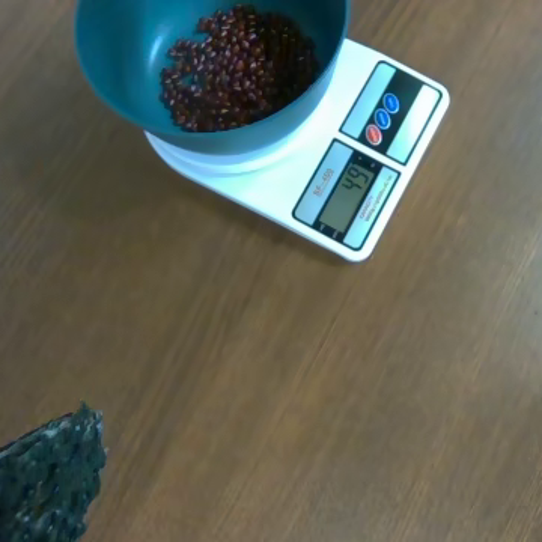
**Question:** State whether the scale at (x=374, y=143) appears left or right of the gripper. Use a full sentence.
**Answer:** With respect to the fingers, the scale at (x=374, y=143) is located on the right.

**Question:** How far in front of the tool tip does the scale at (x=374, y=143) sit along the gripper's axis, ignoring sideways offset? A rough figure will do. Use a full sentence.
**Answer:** Along the tool axis, the scale at (x=374, y=143) sits beyond the tool tip by 30 cm.

